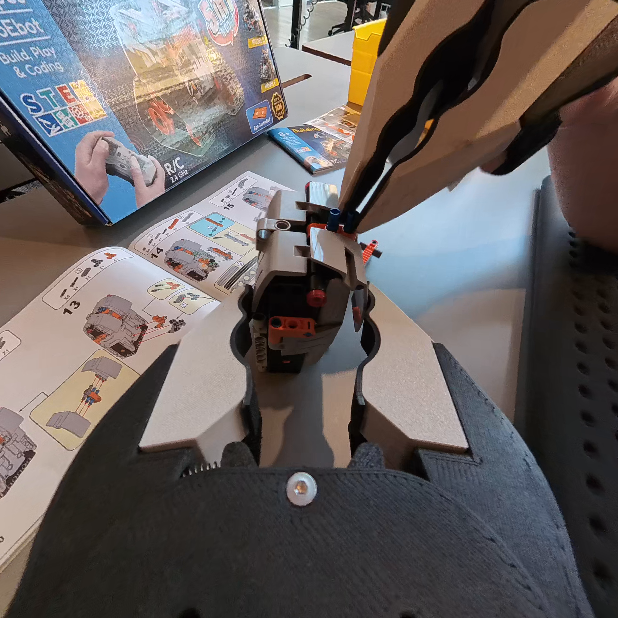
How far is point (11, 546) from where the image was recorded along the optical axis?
0.128m

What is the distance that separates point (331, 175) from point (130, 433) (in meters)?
0.375

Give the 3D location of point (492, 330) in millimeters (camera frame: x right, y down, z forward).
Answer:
(169, 20, 240)

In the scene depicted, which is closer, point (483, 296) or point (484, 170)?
point (484, 170)

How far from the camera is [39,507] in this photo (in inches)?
5.39

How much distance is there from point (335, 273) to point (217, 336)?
52 mm

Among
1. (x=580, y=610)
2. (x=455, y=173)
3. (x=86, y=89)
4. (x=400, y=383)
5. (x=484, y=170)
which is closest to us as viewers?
(x=580, y=610)

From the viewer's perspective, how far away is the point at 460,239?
12.25 inches

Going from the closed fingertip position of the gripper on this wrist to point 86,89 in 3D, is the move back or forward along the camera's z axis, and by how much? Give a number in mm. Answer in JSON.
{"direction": "forward", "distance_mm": 46}

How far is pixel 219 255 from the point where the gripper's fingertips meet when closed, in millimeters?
126

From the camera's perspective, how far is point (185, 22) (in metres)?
0.249

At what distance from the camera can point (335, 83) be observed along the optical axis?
1.906 feet

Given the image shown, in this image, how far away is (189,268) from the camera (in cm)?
23.1

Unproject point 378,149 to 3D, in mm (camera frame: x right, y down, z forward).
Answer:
(28, -65, 106)

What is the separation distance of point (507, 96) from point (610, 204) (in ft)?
0.799

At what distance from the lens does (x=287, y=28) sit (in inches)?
131.04

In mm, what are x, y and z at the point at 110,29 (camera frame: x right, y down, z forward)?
(-156, -220, 204)

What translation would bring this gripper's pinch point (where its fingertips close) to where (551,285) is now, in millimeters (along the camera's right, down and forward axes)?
(238, -9, 101)

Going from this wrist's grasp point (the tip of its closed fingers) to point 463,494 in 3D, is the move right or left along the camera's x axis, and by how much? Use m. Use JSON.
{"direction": "right", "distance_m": 0.032}

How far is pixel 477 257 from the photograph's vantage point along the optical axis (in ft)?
0.971

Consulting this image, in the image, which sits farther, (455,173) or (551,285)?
(551,285)

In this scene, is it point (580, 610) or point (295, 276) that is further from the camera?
point (295, 276)

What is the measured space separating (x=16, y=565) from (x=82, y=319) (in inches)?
5.33

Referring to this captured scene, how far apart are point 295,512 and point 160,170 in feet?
1.002

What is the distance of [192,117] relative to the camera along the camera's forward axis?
0.271 metres

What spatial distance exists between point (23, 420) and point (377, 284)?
27.6cm

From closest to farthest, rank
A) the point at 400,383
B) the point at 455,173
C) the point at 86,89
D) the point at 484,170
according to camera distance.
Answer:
the point at 400,383, the point at 455,173, the point at 484,170, the point at 86,89
